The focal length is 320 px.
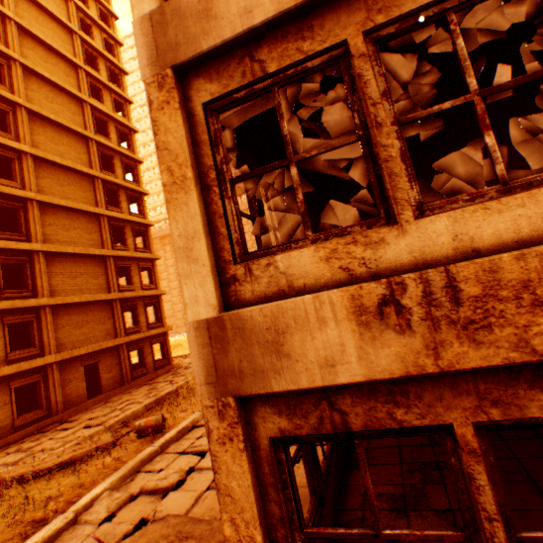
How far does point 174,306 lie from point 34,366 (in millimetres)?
39600

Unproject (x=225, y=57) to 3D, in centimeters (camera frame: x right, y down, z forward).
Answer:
(-43, -198, 282)

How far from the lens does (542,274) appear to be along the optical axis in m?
1.98

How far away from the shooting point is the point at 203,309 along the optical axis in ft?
8.98

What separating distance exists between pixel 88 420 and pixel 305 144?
17.0 metres

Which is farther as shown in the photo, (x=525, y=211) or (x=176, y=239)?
(x=176, y=239)

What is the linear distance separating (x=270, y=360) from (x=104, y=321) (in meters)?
22.0

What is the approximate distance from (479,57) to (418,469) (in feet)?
20.0

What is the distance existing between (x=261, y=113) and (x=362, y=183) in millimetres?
5149

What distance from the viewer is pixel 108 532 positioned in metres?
5.83

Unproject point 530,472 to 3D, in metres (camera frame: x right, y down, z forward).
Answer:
(3.59, 2.77, 4.56)

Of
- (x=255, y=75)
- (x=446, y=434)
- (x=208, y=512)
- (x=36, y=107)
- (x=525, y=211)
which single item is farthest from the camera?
(x=36, y=107)

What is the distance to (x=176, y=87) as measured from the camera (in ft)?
9.43

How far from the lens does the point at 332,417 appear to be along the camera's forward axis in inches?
98.7

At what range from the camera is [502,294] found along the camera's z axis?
2045mm

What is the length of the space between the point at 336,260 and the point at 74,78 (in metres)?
29.6

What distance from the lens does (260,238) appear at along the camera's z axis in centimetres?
446

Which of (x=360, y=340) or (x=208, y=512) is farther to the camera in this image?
(x=208, y=512)

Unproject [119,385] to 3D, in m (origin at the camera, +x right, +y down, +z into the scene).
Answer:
(-10.11, 7.49, 21.38)

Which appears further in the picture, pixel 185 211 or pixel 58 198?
pixel 58 198

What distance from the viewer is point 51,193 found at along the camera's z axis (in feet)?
64.0

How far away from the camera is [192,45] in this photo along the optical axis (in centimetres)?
279

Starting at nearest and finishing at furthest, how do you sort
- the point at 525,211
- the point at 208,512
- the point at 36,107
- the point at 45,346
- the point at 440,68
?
the point at 525,211 < the point at 440,68 < the point at 208,512 < the point at 45,346 < the point at 36,107
